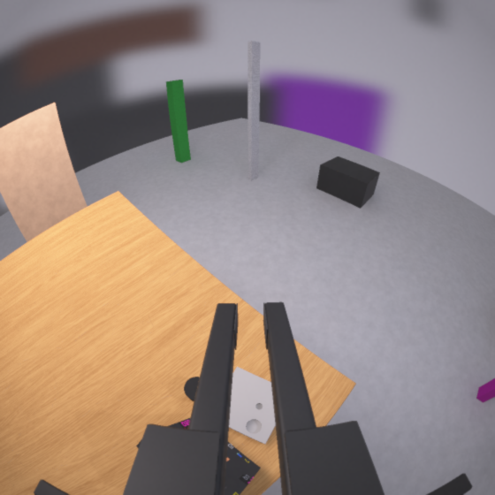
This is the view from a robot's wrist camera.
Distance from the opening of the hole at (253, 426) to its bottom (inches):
0.2
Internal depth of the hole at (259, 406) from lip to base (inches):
0.2
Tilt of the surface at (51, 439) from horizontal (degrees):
0
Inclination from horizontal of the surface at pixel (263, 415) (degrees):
1
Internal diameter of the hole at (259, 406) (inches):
0.4
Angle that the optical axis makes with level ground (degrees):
42
